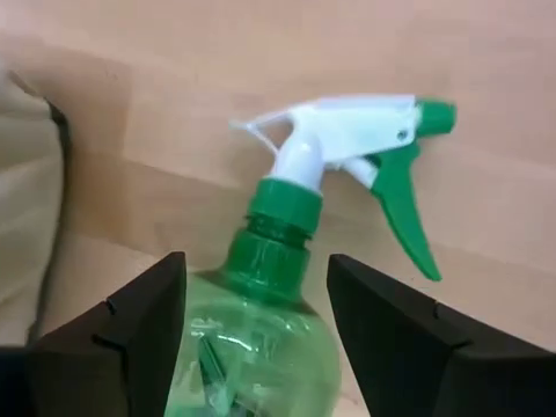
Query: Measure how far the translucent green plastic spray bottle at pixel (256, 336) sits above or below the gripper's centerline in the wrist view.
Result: 0.036 meters down
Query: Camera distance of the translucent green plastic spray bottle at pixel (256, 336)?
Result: 0.136 meters
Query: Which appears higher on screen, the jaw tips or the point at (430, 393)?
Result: the jaw tips
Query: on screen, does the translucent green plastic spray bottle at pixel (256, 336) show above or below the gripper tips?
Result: below
